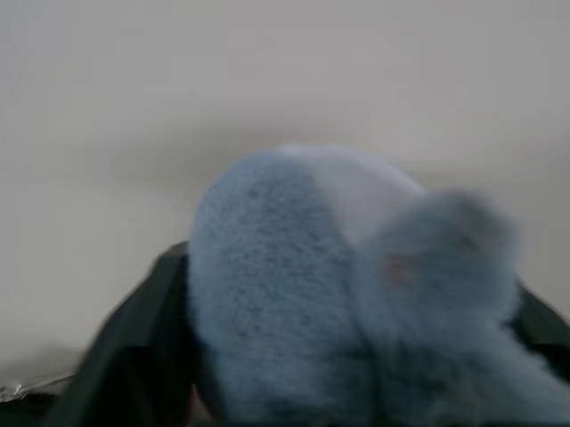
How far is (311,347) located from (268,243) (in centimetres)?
2.0

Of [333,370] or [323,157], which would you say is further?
[323,157]

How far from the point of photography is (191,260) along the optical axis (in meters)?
0.07

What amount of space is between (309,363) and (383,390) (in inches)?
0.52

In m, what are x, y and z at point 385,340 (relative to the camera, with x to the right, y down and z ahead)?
(0.018, 0.022, 0.060)

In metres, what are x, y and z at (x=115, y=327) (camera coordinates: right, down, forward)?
(-0.029, 0.020, 0.062)

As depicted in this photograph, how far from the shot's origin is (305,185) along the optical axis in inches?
2.70

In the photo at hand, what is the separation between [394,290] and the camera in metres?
0.06

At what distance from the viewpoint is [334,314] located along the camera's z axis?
6.2cm

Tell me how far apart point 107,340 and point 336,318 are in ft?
0.14

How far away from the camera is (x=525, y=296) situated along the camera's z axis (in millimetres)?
65

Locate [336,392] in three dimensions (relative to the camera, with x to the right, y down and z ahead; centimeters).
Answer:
(1.0, 3.1, 6.0)

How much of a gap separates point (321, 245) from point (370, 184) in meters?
0.02

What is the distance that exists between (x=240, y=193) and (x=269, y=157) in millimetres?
11

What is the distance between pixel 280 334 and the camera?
0.209 ft

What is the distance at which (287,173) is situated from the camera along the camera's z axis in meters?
0.07

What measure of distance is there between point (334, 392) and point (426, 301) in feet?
0.07

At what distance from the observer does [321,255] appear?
0.209ft

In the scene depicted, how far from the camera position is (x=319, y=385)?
0.06m
